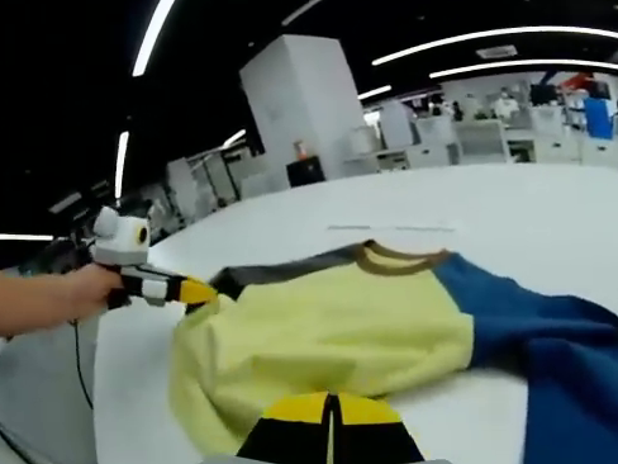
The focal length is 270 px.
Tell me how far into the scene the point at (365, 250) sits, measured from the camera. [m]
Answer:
The depth is 0.389 m.
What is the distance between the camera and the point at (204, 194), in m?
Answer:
About 5.592 m.
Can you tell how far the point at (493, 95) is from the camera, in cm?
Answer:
The depth is 400.0 cm.
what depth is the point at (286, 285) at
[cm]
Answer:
35.3 cm or so.
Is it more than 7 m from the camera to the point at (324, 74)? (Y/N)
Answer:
N
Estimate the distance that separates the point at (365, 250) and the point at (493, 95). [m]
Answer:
Around 5.861 m.
